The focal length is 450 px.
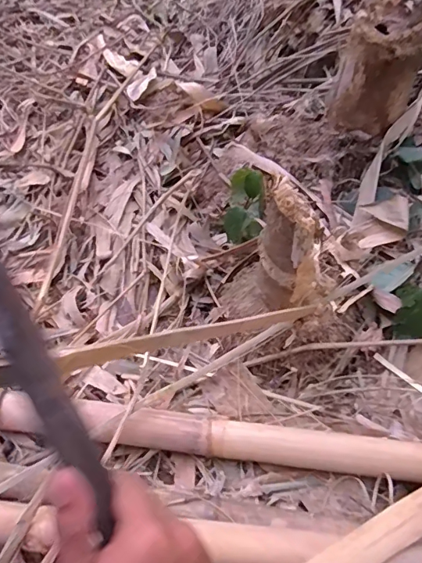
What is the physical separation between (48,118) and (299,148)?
59.2cm

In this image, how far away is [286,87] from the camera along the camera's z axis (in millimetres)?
1050

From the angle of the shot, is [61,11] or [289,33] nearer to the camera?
[289,33]

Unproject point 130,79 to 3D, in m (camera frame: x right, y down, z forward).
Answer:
(-0.196, -0.495, 1.103)

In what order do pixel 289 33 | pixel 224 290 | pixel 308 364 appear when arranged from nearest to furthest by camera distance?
1. pixel 308 364
2. pixel 224 290
3. pixel 289 33

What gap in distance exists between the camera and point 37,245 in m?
0.822

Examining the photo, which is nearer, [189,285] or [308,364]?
[308,364]

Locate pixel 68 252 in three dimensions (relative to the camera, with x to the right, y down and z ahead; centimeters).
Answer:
(-26.2, -5.3, 83.2)

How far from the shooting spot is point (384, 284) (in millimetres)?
632

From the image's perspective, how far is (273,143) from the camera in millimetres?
846

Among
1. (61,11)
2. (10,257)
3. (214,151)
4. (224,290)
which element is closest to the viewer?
(224,290)

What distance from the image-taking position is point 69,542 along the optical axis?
9.11 inches

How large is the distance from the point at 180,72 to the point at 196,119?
230mm

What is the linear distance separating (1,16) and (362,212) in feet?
3.919

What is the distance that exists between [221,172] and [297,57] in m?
0.383

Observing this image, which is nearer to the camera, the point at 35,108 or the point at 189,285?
the point at 189,285

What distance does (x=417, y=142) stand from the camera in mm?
772

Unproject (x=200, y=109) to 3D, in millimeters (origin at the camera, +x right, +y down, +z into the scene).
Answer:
(-24, -403, 1049)

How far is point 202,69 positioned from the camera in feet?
3.843

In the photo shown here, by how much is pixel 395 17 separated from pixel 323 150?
0.218 m

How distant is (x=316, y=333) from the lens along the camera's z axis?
0.618m

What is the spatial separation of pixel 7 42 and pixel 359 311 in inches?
46.32

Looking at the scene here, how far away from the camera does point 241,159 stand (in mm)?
839
